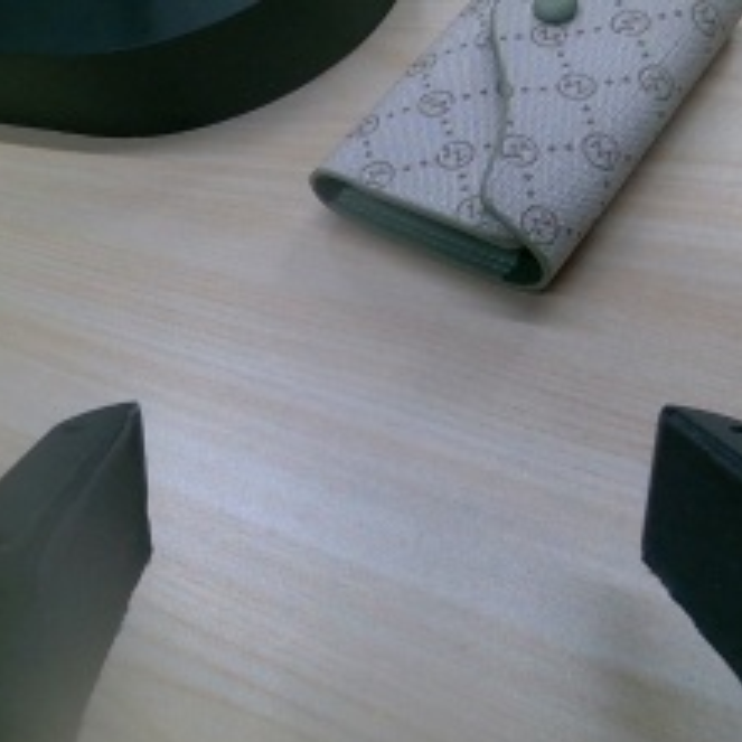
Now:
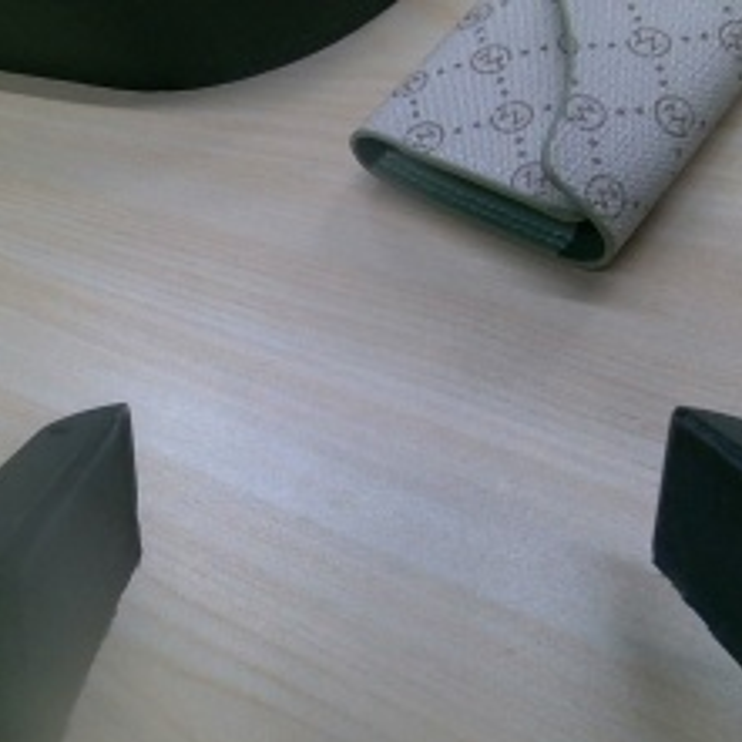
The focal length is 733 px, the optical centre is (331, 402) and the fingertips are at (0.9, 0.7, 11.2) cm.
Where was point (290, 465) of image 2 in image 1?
[258, 481]
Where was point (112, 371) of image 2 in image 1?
[90, 399]
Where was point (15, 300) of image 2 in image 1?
out of view
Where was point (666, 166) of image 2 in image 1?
[594, 196]
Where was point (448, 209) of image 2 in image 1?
[401, 240]
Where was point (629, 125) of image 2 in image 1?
[560, 160]
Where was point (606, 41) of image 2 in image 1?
[538, 86]
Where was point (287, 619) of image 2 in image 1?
[256, 625]
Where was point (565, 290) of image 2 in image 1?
[509, 311]
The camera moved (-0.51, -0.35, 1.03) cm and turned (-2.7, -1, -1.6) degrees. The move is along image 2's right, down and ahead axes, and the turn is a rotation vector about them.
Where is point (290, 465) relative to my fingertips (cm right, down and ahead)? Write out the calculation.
Match in image 1: (258, 481)
Lens distortion: small
With the camera's turn undone = (258, 481) rotated by (2.7, 1, 1.6) degrees = (269, 444)
Disparity in x = 269 - 290 = -21 px
Pixels from centre = 269 - 331 = -62 px
Depth = (focal length * move right - pixels from centre * move ahead) / disparity = (733 * (-0.51) - (-62) * 1.03) / (-21) = (-373.83 - (-63.86)) / (-21) = -309.97 / (-21) = 14.8 cm
Right of the camera = (x - centre x) * depth / focal length = (290 - 331) * 14.8 / 733 = -0.8 cm
Down from the camera = (y - centre y) * depth / focal length = (465 - 402) * 14.8 / 733 = 1.3 cm
From the fingertips = (right, down, depth) - fingertips = (-0.8, 1.3, 14.8) - (0.9, 0.7, 11.2) = (-1.7, 0.6, 3.6) cm
Between the fingers? no
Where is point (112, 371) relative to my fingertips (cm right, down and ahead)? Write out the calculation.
Match in image 1: (90, 399)
Lens distortion: small
With the camera's turn undone = (90, 399) rotated by (2.7, 1, 1.6) degrees = (104, 358)
Disparity in y = 358 - 371 = -13 px
Pixels from centre = 358 - 402 = -44 px
Depth = (focal length * move down - pixels from centre * move ahead) / disparity = (733 * (-0.35) - (-44) * 1.03) / (-13) = (-256.55 - (-45.32)) / (-13) = -211.23 / (-13) = 16.2 cm
Right of the camera = (x - centre x) * depth / focal length = (112 - 331) * 16.2 / 733 = -4.8 cm
Down from the camera = (y - centre y) * depth / focal length = (371 - 402) * 16.2 / 733 = -0.7 cm
From the fingertips = (right, down, depth) - fingertips = (-4.8, -0.7, 16.2) - (0.9, 0.7, 11.2) = (-5.7, -1.4, 5.0) cm
Between the fingers? no
